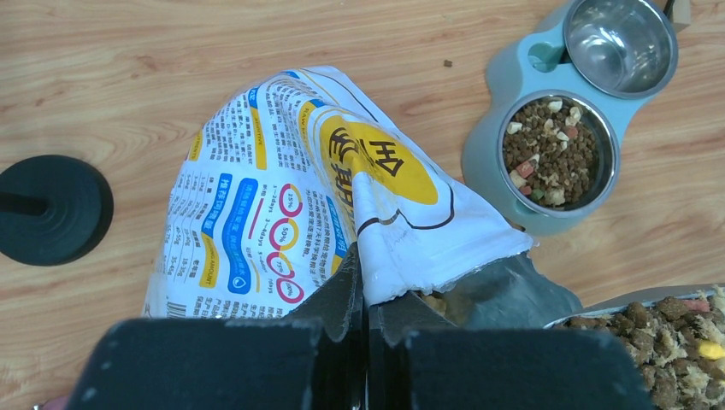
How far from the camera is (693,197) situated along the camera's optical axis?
0.44m

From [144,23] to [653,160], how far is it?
23.97 inches

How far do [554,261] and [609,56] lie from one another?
0.848 ft

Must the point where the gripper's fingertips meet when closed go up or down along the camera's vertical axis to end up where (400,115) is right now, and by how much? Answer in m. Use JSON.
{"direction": "up", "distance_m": 0.122}

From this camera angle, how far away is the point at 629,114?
15.22 inches

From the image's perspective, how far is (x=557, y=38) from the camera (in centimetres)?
39.1

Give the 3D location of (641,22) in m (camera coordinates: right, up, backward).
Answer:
(0.310, 0.212, -0.415)

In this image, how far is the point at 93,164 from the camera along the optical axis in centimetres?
37.4

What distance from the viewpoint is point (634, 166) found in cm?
43.8

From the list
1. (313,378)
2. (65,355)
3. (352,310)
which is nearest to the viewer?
(313,378)

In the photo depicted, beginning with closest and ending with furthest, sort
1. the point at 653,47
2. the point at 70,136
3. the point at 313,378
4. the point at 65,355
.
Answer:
the point at 313,378 < the point at 65,355 < the point at 70,136 < the point at 653,47

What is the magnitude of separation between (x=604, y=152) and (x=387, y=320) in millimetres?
403

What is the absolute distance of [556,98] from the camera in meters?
0.38

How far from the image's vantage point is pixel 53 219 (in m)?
0.35

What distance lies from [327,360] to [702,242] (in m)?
0.56

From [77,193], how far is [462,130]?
1.320 feet

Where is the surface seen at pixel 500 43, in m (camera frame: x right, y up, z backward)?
(0.158, 0.198, -0.441)

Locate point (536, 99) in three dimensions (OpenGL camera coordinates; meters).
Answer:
(0.173, 0.113, -0.381)

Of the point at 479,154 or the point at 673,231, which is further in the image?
the point at 673,231

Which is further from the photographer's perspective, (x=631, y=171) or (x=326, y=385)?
(x=631, y=171)

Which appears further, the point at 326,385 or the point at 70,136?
the point at 70,136

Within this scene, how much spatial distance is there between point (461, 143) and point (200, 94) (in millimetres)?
291

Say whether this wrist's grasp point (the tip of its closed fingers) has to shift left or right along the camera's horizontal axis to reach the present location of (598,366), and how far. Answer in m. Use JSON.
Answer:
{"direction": "right", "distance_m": 0.022}

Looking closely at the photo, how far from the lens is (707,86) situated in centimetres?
46.4

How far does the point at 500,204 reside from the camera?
38.2 cm

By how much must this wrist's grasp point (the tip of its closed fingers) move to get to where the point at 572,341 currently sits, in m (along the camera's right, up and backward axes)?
(0.020, 0.005, 0.116)

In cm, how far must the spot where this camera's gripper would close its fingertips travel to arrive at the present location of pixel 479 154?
27.7
